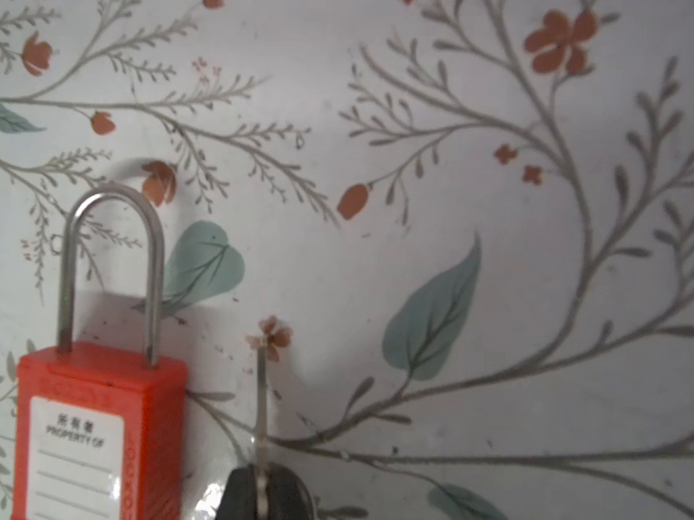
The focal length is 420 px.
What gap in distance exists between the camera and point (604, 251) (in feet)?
0.318

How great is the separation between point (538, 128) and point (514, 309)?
0.036 metres

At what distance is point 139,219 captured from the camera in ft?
0.348

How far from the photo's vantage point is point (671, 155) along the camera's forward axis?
0.095m

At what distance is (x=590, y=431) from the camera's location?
98 millimetres

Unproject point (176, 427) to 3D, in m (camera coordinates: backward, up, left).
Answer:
(-0.101, -0.041, 0.044)

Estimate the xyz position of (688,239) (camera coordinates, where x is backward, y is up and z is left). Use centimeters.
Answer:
(-9.6, 0.4, -6.4)

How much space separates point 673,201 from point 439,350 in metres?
0.052

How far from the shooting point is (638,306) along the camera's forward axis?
9.7 cm

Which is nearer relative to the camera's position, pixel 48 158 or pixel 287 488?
pixel 287 488

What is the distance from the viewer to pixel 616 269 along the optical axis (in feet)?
0.318

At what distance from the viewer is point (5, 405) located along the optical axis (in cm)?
11.2

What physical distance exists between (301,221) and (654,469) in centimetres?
8.6

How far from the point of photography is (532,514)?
100 millimetres

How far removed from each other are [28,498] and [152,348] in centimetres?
4.6
